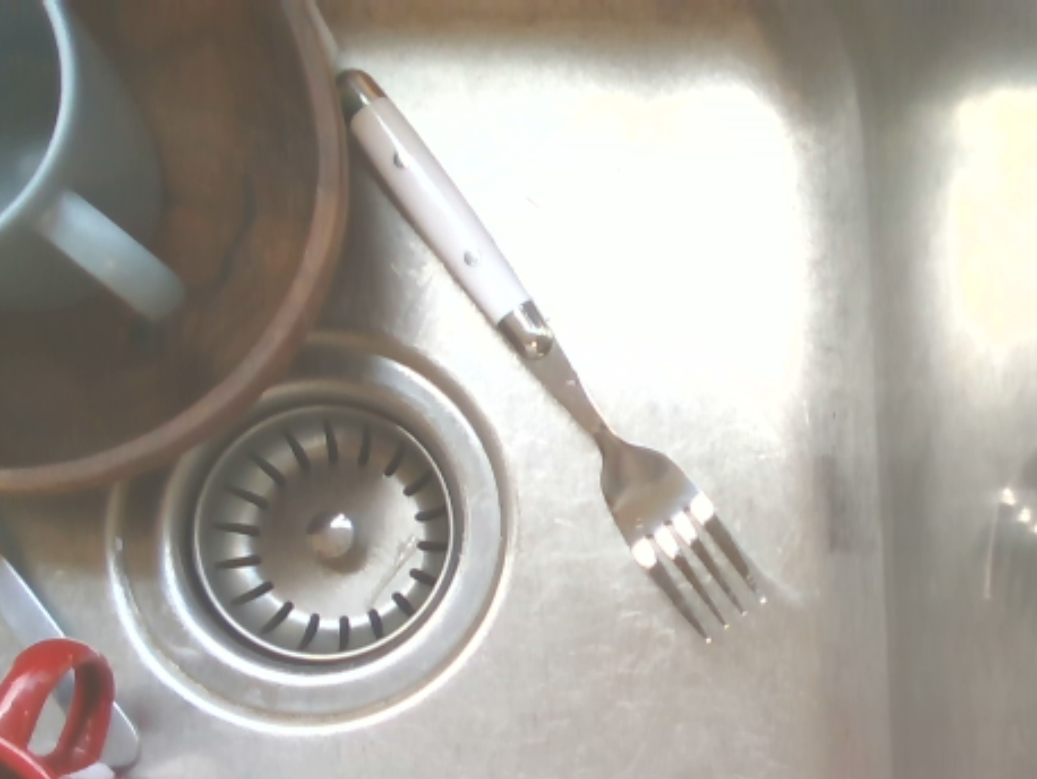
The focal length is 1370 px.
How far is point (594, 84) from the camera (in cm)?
41.4
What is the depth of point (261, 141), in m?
0.40
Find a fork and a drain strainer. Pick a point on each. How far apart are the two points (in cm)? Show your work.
Fork: at (666, 519), depth: about 41.4 cm
Drain strainer: at (324, 521), depth: about 42.8 cm
Gap across the image: about 10.6 cm
Depth gap = 42.8 - 41.4 = 1.4 cm
Total distance = sqrt(gap across the image^2 + depth gap^2) = sqrt(10.6^2 + 1.4^2) = 10.7 cm
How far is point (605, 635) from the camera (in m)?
0.41
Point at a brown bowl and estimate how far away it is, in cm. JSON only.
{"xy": [73, 397], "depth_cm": 39.9}
